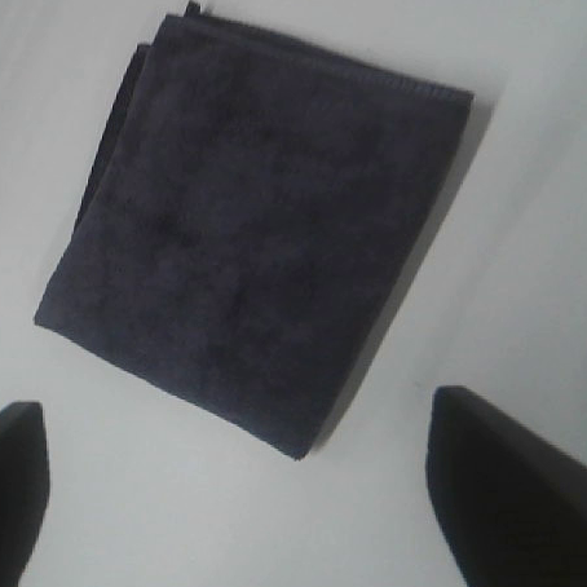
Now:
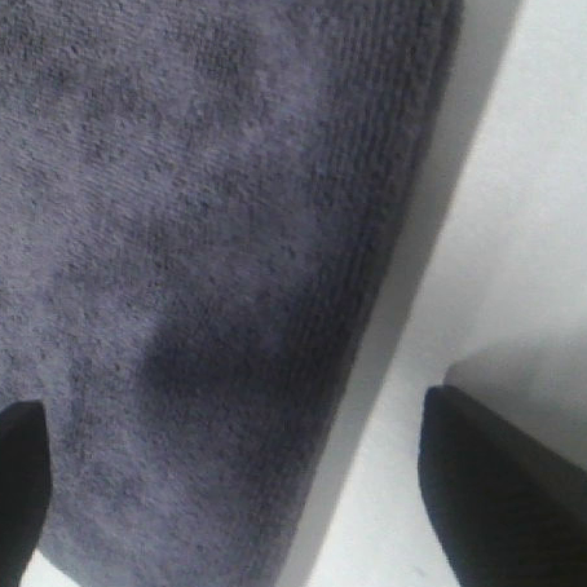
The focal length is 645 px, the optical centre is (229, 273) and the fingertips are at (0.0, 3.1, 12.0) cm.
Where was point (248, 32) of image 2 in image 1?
[380, 127]
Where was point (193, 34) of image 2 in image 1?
[349, 125]
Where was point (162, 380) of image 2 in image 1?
[301, 278]
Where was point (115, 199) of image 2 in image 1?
[289, 190]
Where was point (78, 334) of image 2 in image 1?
[247, 258]
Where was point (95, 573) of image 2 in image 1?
[232, 392]
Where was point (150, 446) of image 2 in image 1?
[286, 314]
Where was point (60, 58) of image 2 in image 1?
[270, 125]
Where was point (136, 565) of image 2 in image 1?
[266, 378]
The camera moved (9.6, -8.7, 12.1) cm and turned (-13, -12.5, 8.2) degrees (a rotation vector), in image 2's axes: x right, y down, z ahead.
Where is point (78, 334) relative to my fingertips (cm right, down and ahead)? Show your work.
Same point in image 1: (247, 258)
Lens distortion: small
With the camera's turn undone = (247, 258) rotated by (13, 12.5, -8.2) degrees = (381, 92)
Parallax in x = 381 - 78 = 303 px
Pixels from centre = 381 - 229 = 152 px
Depth = (focal length * move right - pixels from centre * move ahead) / parallax = (645 * 9.6 - 152 * 12.1) / 303 = (6192 - 1839.2) / 303 = 4352.8 / 303 = 14.4 cm
Right of the camera = (x - centre x) * depth / focal length = (78 - 229) * 14.4 / 645 = -3.4 cm
Down from the camera = (y - centre y) * depth / focal length = (334 - 273) * 14.4 / 645 = 1.4 cm
From the fingertips = (right, down, depth) - fingertips = (-3.4, 1.4, 14.4) - (0.0, 3.1, 12.0) = (-3.4, -1.7, 2.4) cm
Between the fingers? no
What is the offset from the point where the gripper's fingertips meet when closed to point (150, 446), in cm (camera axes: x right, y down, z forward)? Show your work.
Same point in image 1: (286, 314)
Lens distortion: small
With the camera's turn undone = (286, 314) rotated by (13, 12.5, -8.2) degrees = (430, 145)
Parallax in y = 145 - 446 = -301 px
Pixels from centre = 145 - 273 = -128 px
Depth = (focal length * move down - pixels from centre * move ahead) / parallax = (645 * (-8.7) - (-128) * 12.1) / (-301) = (-5611.5 - (-1548.8)) / (-301) = -4062.7 / (-301) = 13.5 cm
Right of the camera = (x - centre x) * depth / focal length = (150 - 229) * 13.5 / 645 = -1.7 cm
Down from the camera = (y - centre y) * depth / focal length = (446 - 273) * 13.5 / 645 = 3.6 cm
From the fingertips = (right, down, depth) - fingertips = (-1.7, 3.6, 13.5) - (0.0, 3.1, 12.0) = (-1.7, 0.5, 1.5) cm
Between the fingers? maybe
